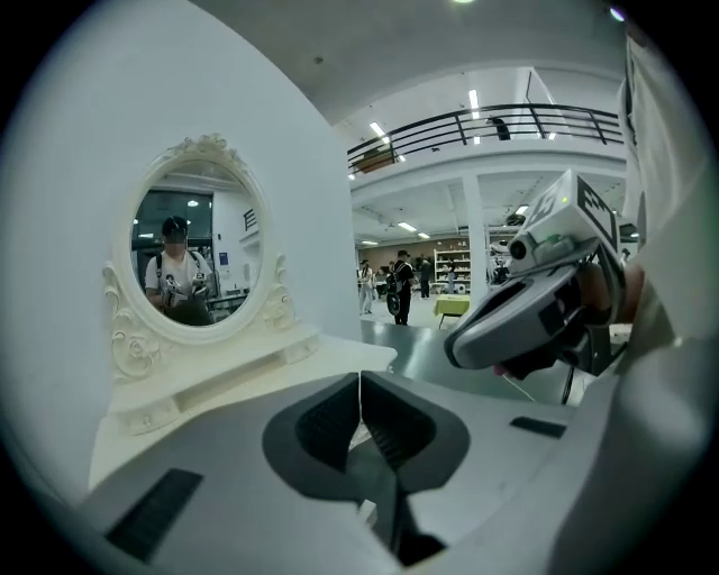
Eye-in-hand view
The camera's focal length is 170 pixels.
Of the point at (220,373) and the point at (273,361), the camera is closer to the point at (220,373).
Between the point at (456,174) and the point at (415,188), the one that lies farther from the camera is the point at (415,188).
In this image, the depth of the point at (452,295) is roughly 10.7 feet.
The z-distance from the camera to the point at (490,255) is 6.9 feet.
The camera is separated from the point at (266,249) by 2.0 feet.
